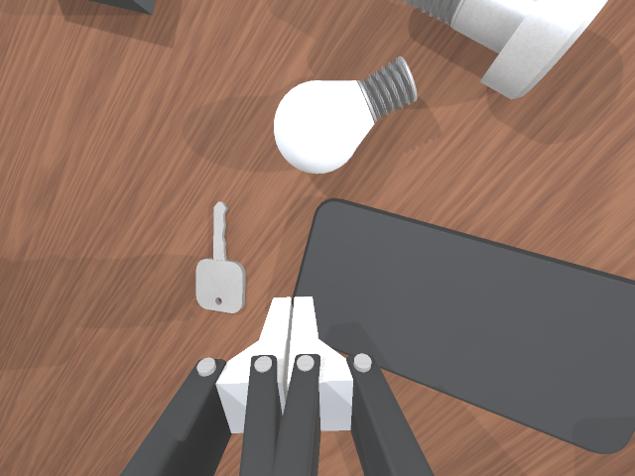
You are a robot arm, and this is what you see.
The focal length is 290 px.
Is the bolt @ (527, 43) nearer than 4 centimeters to the camera or not? True or false? false
Please compute the straight-line distance between the bulb @ (337, 116) and the phone @ (477, 320). 9.6 centimeters
How far is the key @ (220, 273) from where the picture was taken? 15.1 centimeters
Tell me the distance from the viewpoint to the phone @ (477, 320). 11.7 centimeters
the depth at the spot at (406, 226)? 12.0 centimeters
Camera-to-spot at (100, 153) range? 16.6 centimeters
From the camera, how far is the spot at (77, 43)? 16.2 centimeters
Distance of the bulb @ (337, 116) from the lens? 10.0 centimeters
